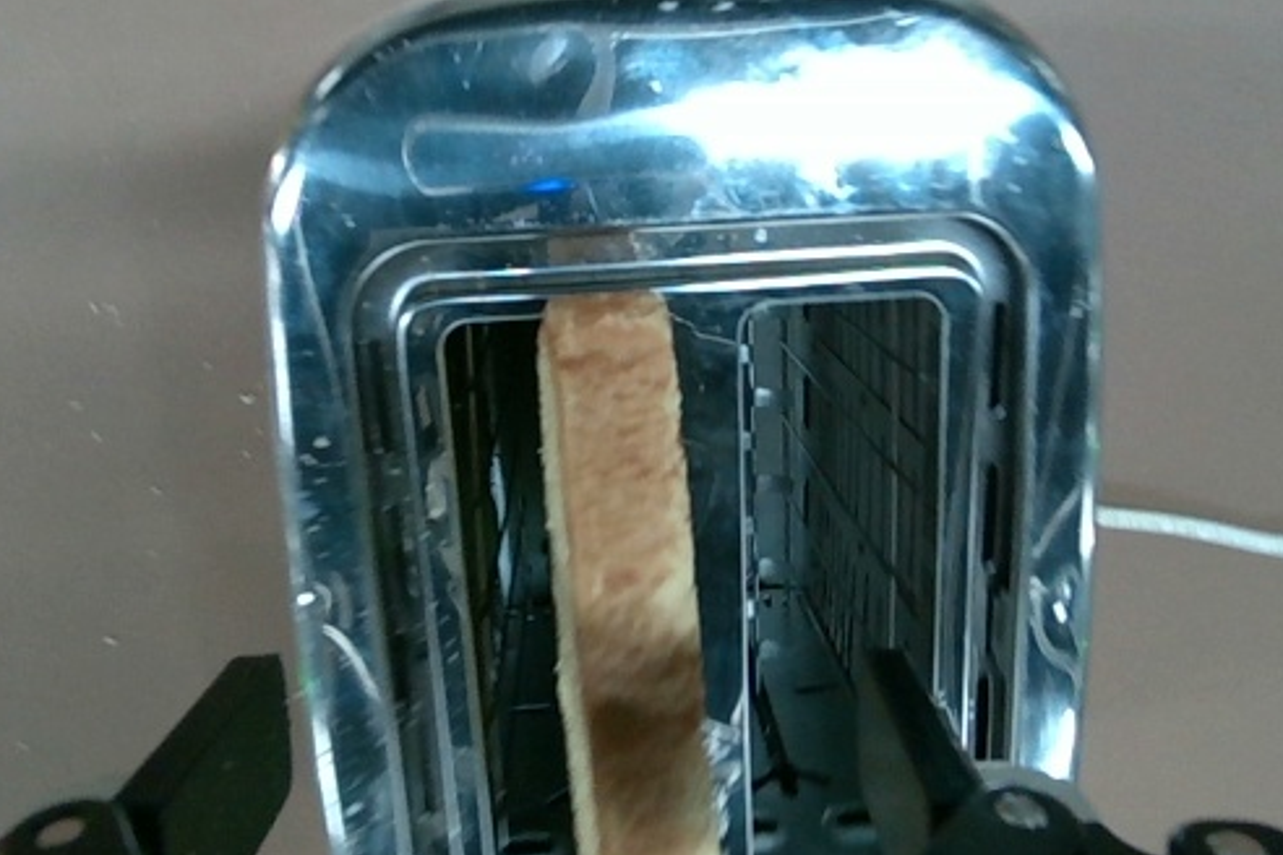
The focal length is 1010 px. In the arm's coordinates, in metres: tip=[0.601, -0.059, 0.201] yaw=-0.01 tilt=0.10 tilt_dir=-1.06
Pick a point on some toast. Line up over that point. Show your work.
Toast: at (629, 540)
Where the gripper would land: (573, 673)
Offset right in the picture ~ 0.010 m
Offset up in the picture ~ 0.023 m
Picture right, in the arm's axes = (cos(yaw), sin(yaw)) = (cos(-0.01), sin(-0.01)) = (1.000, -0.010)
Picture up, in the arm's axes = (-sin(yaw), cos(yaw)) = (0.010, 1.000)
Move = offset right * picture right + offset up * picture up = 0.010 * (1.000, -0.010) + 0.023 * (0.010, 1.000) = (0.010, 0.023) m
New position = tip + move = (0.601, -0.059) + (0.010, 0.023) = (0.611, -0.036) m
Length of the move = sqrt(0.010**2 + 0.023**2) = 0.025 m
Already lined up (within 0.02 m)? 0.025 >= 0.02, so no
